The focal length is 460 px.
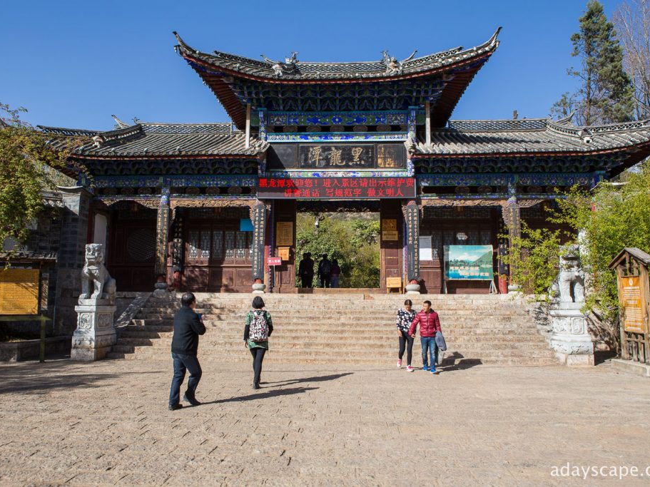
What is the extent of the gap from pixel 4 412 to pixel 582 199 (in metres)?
11.8

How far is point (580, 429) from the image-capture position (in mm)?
4467

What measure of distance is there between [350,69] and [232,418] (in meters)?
14.4

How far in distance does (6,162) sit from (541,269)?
39.1 feet

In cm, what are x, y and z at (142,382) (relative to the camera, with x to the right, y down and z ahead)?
(-270, 205, 678)

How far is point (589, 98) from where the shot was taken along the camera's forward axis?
29175mm

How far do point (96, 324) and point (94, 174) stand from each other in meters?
6.49

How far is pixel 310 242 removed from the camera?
93.7ft

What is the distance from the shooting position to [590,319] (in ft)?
35.0

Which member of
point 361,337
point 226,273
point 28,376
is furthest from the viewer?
point 226,273

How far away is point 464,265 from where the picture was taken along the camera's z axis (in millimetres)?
14633

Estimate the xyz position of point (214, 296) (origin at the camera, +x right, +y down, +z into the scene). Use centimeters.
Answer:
(-291, 139, 1206)

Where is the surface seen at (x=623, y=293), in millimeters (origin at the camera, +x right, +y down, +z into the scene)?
(5588, 932, 8507)

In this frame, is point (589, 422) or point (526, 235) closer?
point (589, 422)

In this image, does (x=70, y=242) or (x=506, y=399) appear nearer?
(x=506, y=399)

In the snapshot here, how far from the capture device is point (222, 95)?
14718 mm

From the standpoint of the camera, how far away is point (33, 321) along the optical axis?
11239mm

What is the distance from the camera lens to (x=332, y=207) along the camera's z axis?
16608mm

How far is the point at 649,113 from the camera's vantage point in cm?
2523

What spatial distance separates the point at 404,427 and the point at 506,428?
1000 mm

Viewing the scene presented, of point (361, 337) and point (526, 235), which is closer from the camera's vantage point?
point (361, 337)

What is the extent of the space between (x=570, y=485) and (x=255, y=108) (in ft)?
42.7

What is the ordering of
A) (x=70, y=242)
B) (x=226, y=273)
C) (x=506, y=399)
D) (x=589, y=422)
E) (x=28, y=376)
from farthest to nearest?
(x=226, y=273) → (x=70, y=242) → (x=28, y=376) → (x=506, y=399) → (x=589, y=422)
